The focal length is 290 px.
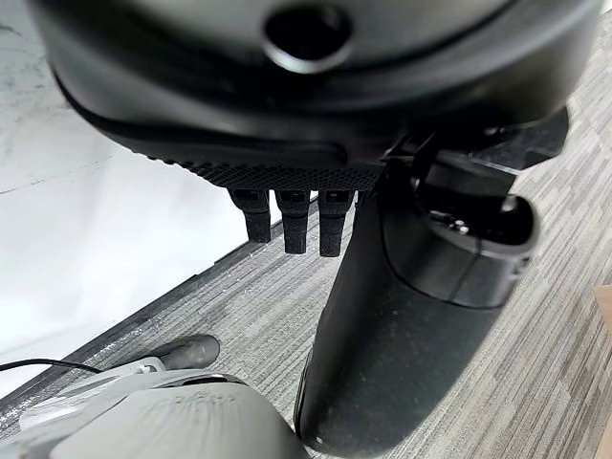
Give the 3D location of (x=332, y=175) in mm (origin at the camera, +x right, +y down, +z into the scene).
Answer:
(3, -19, 84)

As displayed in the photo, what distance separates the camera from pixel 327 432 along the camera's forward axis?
0.083 m

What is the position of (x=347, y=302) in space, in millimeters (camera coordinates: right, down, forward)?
(6, 15, 68)

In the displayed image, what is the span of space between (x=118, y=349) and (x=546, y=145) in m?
0.627

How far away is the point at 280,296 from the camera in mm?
635

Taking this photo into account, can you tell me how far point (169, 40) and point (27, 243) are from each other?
252 mm

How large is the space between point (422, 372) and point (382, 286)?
23mm

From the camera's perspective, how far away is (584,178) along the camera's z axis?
1.289 meters

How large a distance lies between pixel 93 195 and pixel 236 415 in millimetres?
198

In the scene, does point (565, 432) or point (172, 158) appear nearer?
point (172, 158)

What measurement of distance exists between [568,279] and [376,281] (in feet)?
4.513

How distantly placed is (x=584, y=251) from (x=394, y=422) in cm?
150.4

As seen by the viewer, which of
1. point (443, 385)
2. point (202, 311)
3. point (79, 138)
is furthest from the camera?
point (202, 311)

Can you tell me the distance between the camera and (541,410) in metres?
0.894

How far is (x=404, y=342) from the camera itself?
0.063m

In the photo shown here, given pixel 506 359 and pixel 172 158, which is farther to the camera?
pixel 506 359

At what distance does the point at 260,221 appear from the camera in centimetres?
15.2

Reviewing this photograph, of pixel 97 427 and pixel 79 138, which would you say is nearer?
pixel 97 427

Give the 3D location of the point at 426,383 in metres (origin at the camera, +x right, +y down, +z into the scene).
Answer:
(0.024, 0.033, 0.067)

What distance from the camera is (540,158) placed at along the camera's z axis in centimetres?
5.7

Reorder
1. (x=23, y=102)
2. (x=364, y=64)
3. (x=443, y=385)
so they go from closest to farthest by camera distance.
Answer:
(x=364, y=64) → (x=443, y=385) → (x=23, y=102)

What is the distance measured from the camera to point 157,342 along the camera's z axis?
52.9 cm

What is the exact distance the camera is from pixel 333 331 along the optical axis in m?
0.074
